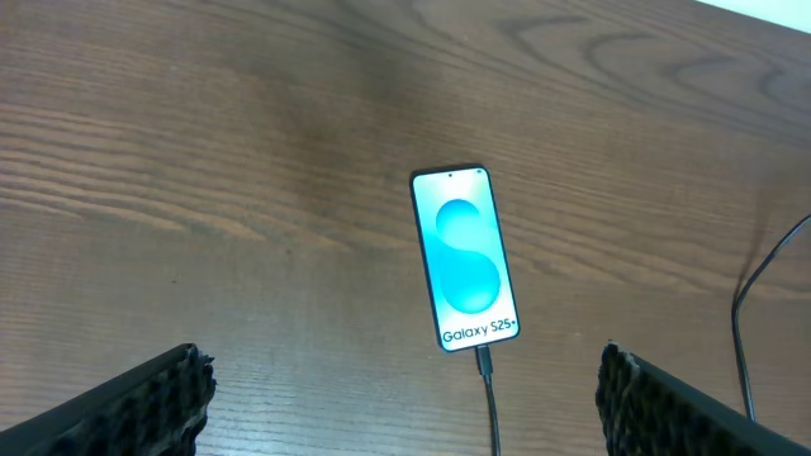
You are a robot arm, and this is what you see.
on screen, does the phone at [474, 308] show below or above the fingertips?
Above.
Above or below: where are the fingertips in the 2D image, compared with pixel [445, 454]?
Above.
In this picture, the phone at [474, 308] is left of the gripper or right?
Right.
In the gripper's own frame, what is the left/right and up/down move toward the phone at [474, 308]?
Right: 0.057 m and down: 0.148 m.
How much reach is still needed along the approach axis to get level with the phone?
Approx. 0.220 m.
